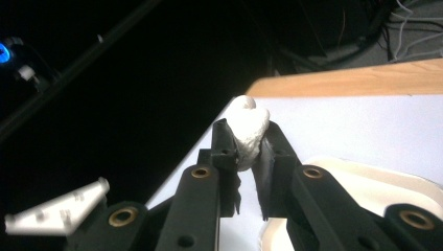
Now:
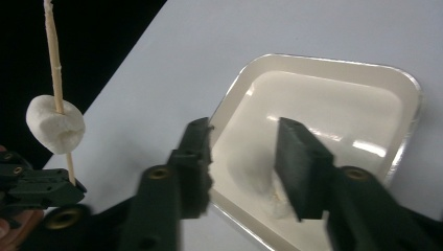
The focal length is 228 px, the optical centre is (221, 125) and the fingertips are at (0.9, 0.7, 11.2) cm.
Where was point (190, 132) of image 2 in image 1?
[290, 224]
